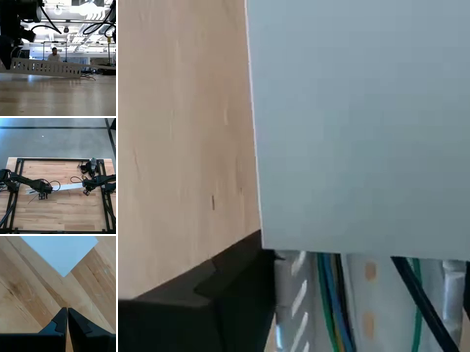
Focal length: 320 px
Input: What is the separation between the fingertips and the cover strip @ (x=368, y=116)? Answer in metres.
Output: That's about 0.053 m.
